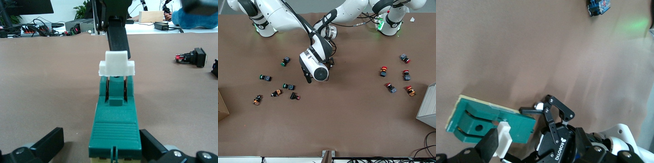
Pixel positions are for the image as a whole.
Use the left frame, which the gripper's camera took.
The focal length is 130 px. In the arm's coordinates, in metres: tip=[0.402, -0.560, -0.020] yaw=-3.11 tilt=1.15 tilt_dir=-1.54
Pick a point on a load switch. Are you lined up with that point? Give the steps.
Load switch: pixel (114, 129)
Where the gripper would land if lowered straight down: (101, 132)
Error right in the image ≈ 0.015 m
Error up in the image ≈ -0.029 m (as if seen from straight overhead; perspective puts the point's pixel above the landing spot)
Image right, in the arm's axes = (cos(yaw), sin(yaw)) = (cos(-3.11), sin(-3.11)) = (-1.000, -0.032)
Image up, in the arm's axes = (-sin(yaw), cos(yaw)) = (0.032, -1.000)
Move = error right · image right + error up · image up = 0.015 · (-1.000, -0.032) + (-0.029) · (0.032, -1.000) = (-0.016, 0.029) m
Goal = tip + move = (0.402, -0.560) + (-0.016, 0.029) = (0.386, -0.531) m
Length of the move = √((-0.016)² + 0.029²) = 0.033 m
Lined up (within 0.02 m)? 0.033 ≥ 0.02, so no
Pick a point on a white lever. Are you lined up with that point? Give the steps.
White lever: pixel (117, 63)
Where the gripper would land if lowered straight down: (101, 132)
Error right in the image ≈ 0.020 m
Error up in the image ≈ 0.019 m
Image right, in the arm's axes = (cos(yaw), sin(yaw)) = (cos(-3.11), sin(-3.11)) = (-1.000, -0.032)
Image up, in the arm's axes = (-sin(yaw), cos(yaw)) = (0.032, -1.000)
Move = error right · image right + error up · image up = 0.020 · (-1.000, -0.032) + 0.019 · (0.032, -1.000) = (-0.019, -0.020) m
Goal = tip + move = (0.402, -0.560) + (-0.019, -0.020) = (0.383, -0.580) m
Length of the move = √((-0.019)² + (-0.020)²) = 0.028 m
Lined up (within 0.02 m)? 0.028 ≥ 0.02, so no
